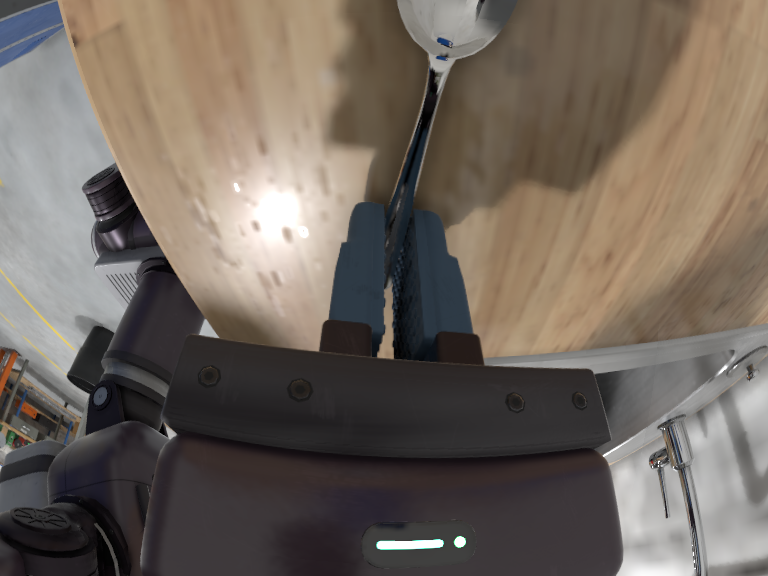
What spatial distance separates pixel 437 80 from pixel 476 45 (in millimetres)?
14

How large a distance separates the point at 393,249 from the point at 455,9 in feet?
0.274

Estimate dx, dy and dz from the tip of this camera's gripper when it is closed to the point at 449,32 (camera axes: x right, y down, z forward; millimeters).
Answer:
(14, -47, -61)

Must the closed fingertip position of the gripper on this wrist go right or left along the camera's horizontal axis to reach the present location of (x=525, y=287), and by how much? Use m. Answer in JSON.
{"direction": "right", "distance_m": 0.068}

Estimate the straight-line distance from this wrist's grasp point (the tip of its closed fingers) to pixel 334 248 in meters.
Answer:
0.028

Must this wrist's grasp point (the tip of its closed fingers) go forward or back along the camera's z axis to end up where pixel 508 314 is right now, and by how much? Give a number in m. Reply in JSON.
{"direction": "forward", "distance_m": 0.050}

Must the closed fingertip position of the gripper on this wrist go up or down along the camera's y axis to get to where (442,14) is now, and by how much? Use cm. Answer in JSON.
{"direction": "up", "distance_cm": 5.1}

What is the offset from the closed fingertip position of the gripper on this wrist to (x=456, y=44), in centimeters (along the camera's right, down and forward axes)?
(1.6, -4.3, -6.1)

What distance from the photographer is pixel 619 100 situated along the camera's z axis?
90 mm

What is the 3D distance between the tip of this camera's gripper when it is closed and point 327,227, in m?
0.027

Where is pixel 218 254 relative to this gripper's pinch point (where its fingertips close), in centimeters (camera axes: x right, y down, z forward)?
(-7.8, 0.0, 1.8)

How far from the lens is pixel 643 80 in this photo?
82 mm

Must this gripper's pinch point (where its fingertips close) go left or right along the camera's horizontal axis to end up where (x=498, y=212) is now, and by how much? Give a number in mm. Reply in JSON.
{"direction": "right", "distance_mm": 43}

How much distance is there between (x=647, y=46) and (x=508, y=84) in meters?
0.054

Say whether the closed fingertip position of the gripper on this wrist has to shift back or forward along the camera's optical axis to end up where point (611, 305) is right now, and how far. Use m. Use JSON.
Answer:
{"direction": "forward", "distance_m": 0.044}

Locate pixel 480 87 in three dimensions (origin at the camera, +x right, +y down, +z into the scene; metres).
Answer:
(0.030, -0.062, 0.093)

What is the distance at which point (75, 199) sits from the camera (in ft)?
3.640

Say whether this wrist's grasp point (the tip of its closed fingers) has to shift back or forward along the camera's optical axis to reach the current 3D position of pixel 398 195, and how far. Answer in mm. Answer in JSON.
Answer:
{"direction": "back", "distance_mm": 26}

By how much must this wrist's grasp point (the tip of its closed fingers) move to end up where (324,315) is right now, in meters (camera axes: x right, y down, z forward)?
(-0.033, 0.030, 0.051)

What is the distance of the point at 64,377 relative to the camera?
2785 millimetres
